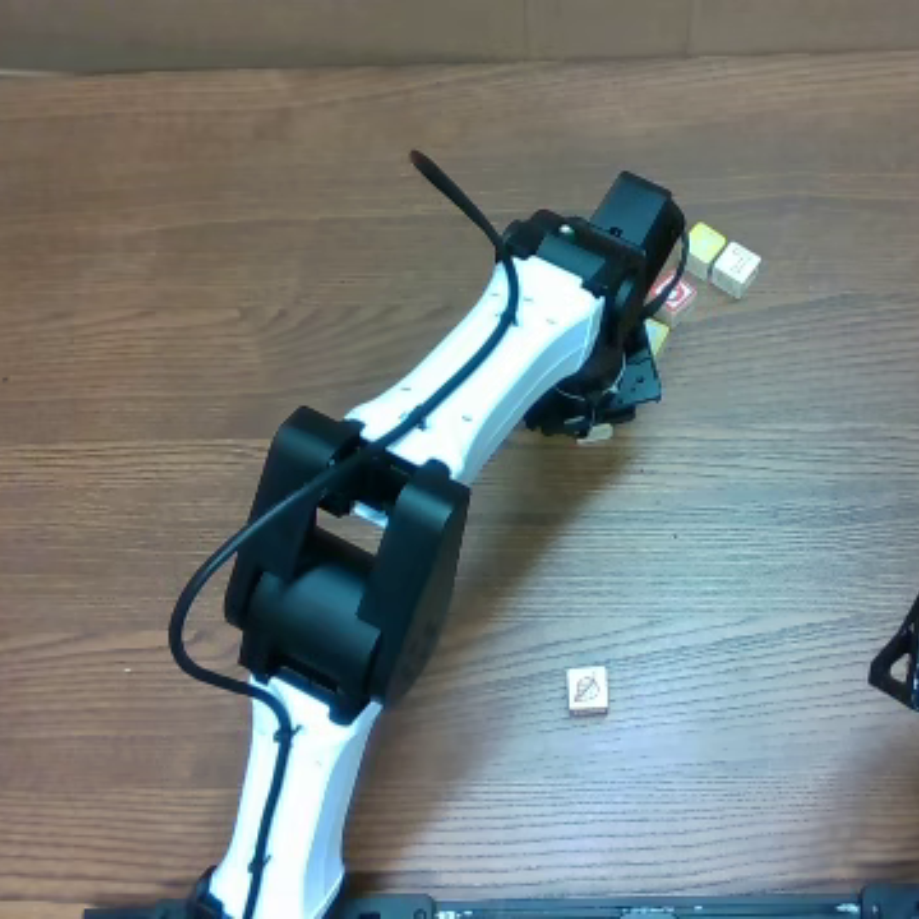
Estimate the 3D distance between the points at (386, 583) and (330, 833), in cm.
21.6
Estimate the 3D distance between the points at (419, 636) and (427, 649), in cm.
2.8
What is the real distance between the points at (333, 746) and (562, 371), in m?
0.235
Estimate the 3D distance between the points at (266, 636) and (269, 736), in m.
0.067
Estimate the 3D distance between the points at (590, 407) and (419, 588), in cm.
33.7
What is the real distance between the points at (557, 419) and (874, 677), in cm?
29.2
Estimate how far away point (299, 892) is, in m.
0.651
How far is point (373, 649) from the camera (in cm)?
53.5
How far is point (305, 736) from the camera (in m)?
0.579
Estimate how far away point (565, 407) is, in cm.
83.5
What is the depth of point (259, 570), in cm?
54.8
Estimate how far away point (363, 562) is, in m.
0.559
